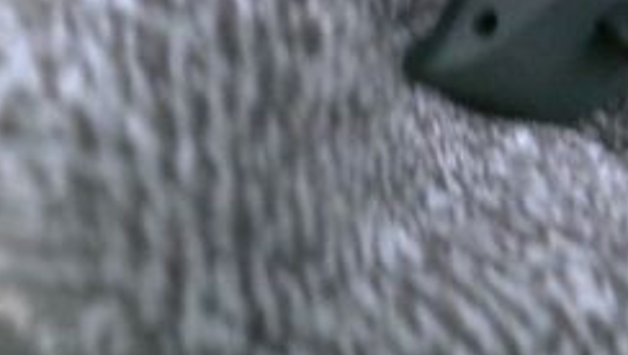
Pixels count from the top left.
Q1. Distance, point (624, 147) to point (359, 286)?
[A] 4 centimetres [B] 8 centimetres
A1. A

Q2. What's the straight distance from point (559, 3) over to point (135, 235)?
[A] 2 centimetres [B] 4 centimetres
A2. B

Q3. For the log: distance between point (111, 140) and point (451, 158)?
[A] 10 centimetres [B] 5 centimetres [C] 3 centimetres [D] 17 centimetres
A3. C

Q4. How far off is point (335, 317) from whoever took this picture?
[A] 4 centimetres [B] 3 centimetres
A4. A

Q5. What distance is point (451, 158) from the camera at?
[A] 5 centimetres [B] 3 centimetres
A5. A

Q6. Point (359, 286) is how far from the camera?
[A] 4 centimetres [B] 18 centimetres [C] 9 centimetres [D] 2 centimetres
A6. A

